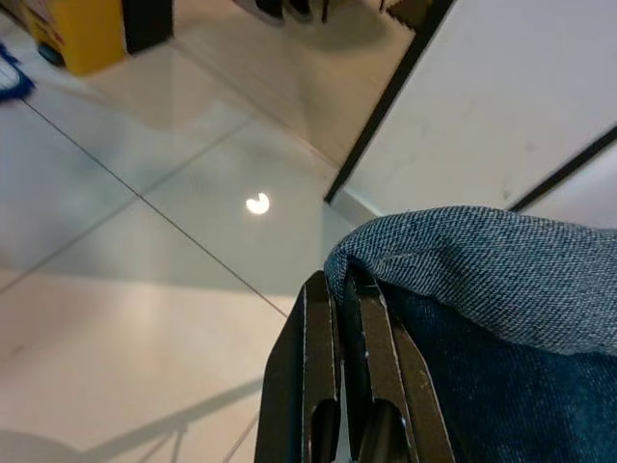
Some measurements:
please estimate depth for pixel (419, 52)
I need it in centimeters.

Its depth is about 78.8 cm.

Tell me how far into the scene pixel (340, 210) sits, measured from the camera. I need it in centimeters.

The depth is 113.2 cm.

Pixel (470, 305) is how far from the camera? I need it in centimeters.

It's roughly 8.7 cm from the lens.

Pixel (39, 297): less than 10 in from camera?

no

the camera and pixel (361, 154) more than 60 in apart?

no

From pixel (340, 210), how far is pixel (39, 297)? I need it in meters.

Estimated: 0.747 m.

